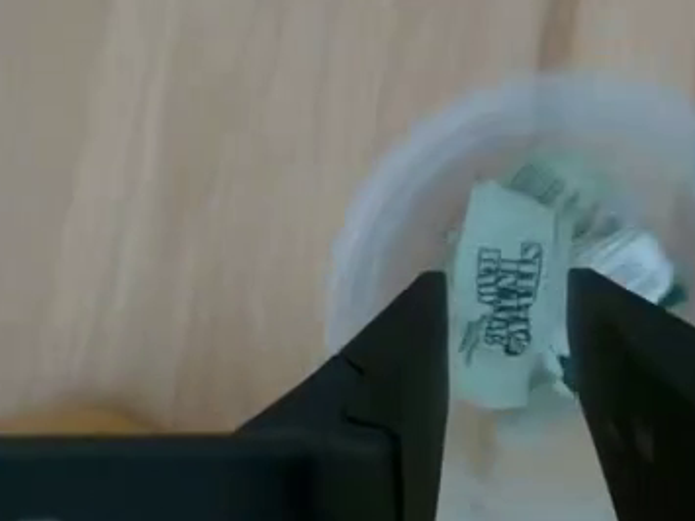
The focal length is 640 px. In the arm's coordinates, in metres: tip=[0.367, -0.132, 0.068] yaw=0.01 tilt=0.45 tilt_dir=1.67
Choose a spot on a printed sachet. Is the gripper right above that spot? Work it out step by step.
Printed sachet: pixel (500, 310)
Going straight down, the gripper lands at: (493, 276)
Gap right in the picture: about 0.001 m
Gap up in the picture: about -0.008 m
Picture right, in the arm's axes = (cos(yaw), sin(yaw)) = (cos(0.01), sin(0.01)) = (1.000, 0.010)
Picture up, in the arm's axes = (-sin(yaw), cos(yaw)) = (-0.010, 1.000)
Move = gap right * picture right + gap up * picture up = 0.001 * (1.000, 0.010) + (-0.008) * (-0.010, 1.000) = (0.001, -0.008) m
Goal = tip + move = (0.367, -0.132) + (0.001, -0.008) = (0.368, -0.140) m
Distance to move = sqrt(0.001^2 + (-0.008)^2) = 0.008 m
Lined up (within 0.02 m)? 0.008 < 0.02, so yes
